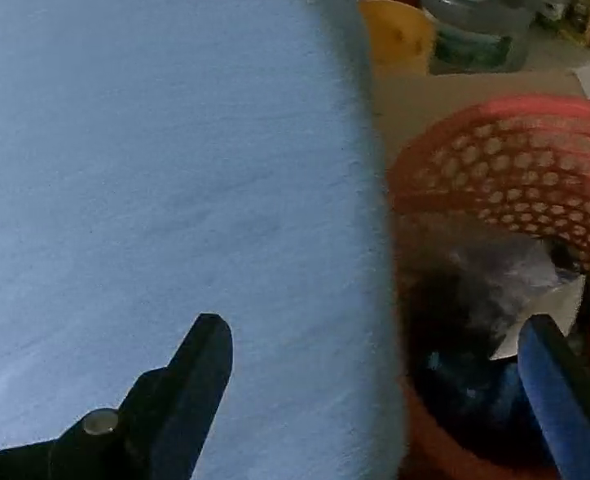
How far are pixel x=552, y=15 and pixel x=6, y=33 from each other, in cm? 125.6
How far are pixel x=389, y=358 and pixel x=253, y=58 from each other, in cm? 17.1
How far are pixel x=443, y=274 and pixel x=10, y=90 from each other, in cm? 30.9
